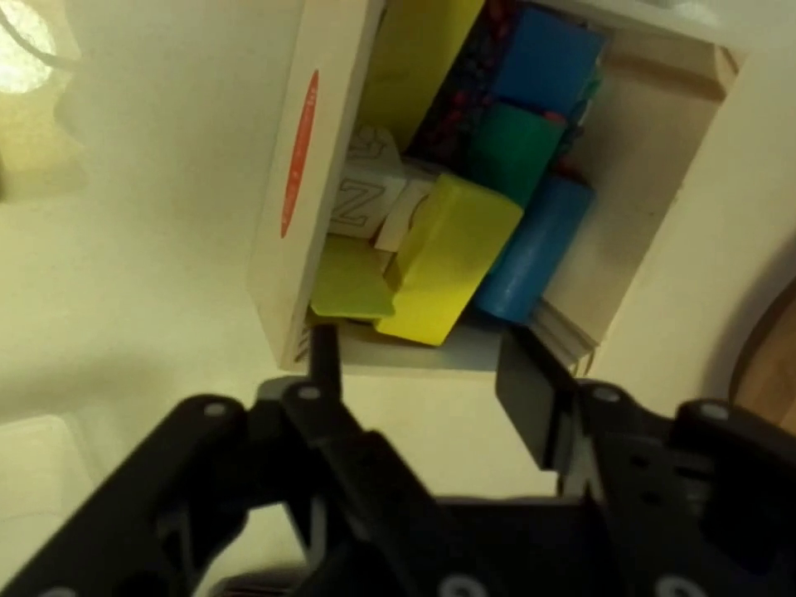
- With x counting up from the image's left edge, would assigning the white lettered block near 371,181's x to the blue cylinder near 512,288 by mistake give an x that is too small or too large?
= too small
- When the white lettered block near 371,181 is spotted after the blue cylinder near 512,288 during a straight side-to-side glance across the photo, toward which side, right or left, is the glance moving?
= left
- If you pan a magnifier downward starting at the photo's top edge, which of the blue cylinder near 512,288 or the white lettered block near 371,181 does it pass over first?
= the white lettered block
